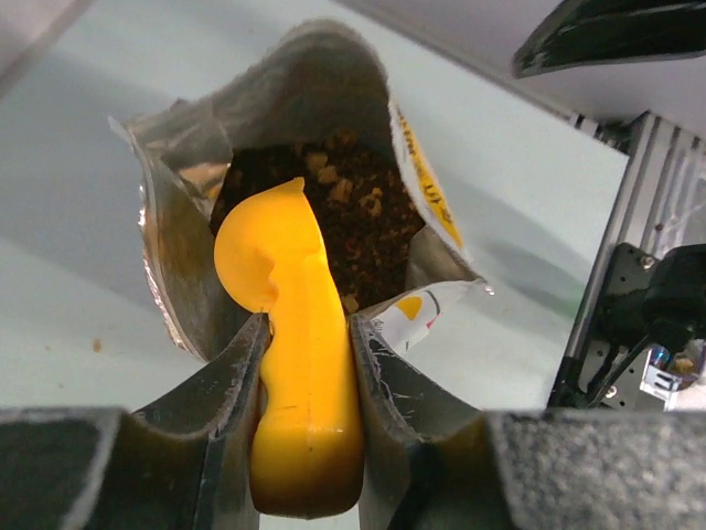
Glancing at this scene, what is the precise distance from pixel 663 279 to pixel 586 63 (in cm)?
32.4

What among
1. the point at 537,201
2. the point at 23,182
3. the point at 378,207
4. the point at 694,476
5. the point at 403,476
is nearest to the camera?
the point at 694,476

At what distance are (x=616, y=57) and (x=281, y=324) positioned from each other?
0.21 m

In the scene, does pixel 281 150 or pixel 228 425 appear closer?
pixel 228 425

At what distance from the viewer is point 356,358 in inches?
4.39

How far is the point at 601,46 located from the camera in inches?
8.76

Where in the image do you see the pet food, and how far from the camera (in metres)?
(352, 199), 0.402 metres

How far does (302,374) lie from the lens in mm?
103

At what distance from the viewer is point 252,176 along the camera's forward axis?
0.41m

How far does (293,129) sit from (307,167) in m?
0.06

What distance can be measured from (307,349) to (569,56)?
202mm

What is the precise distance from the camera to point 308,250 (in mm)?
144

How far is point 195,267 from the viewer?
10.78 inches

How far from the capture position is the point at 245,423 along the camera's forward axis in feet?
0.28

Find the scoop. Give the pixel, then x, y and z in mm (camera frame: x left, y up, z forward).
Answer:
(286, 265), at (20, 0, 137)

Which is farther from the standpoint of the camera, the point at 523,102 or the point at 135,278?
the point at 523,102

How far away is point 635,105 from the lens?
2.247 ft

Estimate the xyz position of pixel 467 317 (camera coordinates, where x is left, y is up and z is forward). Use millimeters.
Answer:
(-127, -59, 544)

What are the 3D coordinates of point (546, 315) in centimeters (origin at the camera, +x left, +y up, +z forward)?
(-22.4, -5.8, 56.5)
